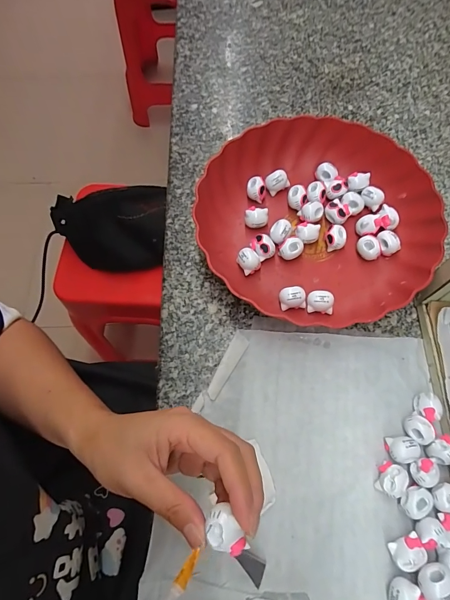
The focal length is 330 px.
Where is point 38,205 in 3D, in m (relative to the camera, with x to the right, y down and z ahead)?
(-0.805, -0.397, 1.537)

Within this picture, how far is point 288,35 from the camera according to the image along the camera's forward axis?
534 mm

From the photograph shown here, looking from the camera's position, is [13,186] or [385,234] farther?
[13,186]

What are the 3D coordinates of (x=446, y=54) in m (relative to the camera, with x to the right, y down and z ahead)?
(0.334, -0.361, 0.506)

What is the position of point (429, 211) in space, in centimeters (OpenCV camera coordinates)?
(21.1, -8.8, 33.6)

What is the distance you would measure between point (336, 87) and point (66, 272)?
56.5 cm

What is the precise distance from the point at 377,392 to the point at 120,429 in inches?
9.00

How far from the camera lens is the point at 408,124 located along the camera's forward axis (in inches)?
17.59

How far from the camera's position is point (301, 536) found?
0.251 metres

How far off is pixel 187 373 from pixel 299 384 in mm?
107

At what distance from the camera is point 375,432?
0.927 ft

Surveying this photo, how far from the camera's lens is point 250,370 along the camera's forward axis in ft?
1.027

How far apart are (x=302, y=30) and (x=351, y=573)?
27.39 inches

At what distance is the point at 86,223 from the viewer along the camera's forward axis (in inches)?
25.57

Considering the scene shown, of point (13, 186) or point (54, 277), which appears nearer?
point (54, 277)

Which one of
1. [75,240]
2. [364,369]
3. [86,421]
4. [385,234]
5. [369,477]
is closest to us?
[86,421]

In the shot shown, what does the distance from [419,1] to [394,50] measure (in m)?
0.136

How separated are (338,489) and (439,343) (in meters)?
0.162

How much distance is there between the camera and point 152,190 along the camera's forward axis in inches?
24.55

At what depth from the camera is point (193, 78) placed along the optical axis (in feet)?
1.638

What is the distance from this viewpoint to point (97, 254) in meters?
0.669

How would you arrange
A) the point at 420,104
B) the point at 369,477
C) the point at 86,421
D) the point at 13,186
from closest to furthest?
the point at 86,421 → the point at 369,477 → the point at 420,104 → the point at 13,186

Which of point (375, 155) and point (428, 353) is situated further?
point (375, 155)
